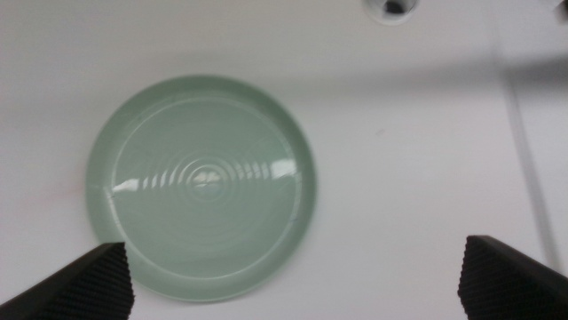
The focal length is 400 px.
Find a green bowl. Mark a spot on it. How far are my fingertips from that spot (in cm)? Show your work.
Where the fingertips would meet: at (306, 266), depth ≈ 11.9 cm
Green bowl: at (201, 174), depth ≈ 33.2 cm
Forward = object depth − fingertip depth = 33.2 − 11.9 = 21.3 cm
Right of the fingertips ≈ -7.5 cm
Down from the fingertips ≈ -1.9 cm
Total distance = √(forward² + right² + down²) = √(21.3² + (-7.5)² + (-1.9)²) = 22.7 cm
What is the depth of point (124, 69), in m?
0.36
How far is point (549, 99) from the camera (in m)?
0.37
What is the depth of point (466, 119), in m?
0.36
